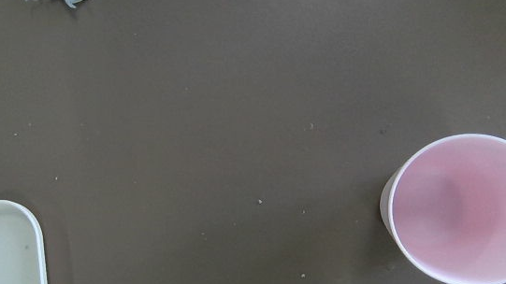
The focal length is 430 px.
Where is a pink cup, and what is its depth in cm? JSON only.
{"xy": [442, 205], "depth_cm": 28.9}
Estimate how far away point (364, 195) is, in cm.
30.1
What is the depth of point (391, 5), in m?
0.302
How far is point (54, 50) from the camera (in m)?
0.353
